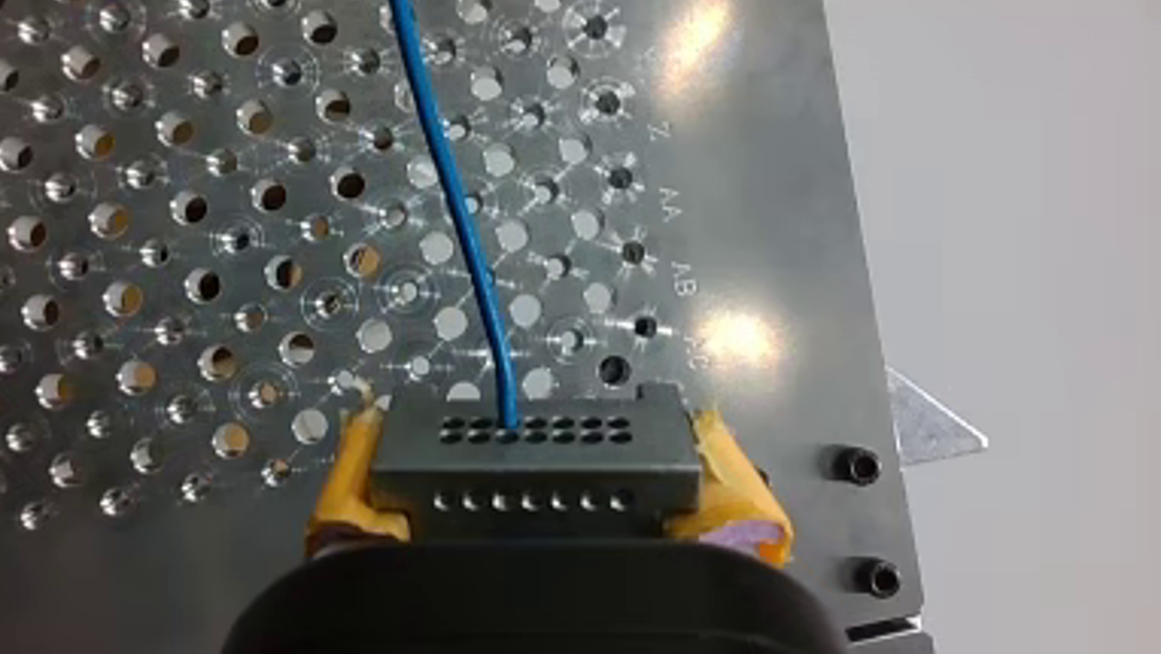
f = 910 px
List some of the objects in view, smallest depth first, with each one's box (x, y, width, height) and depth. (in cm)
- black screw: [833, 447, 48, 40], 23.9 cm
- black screw: [854, 560, 49, 39], 24.3 cm

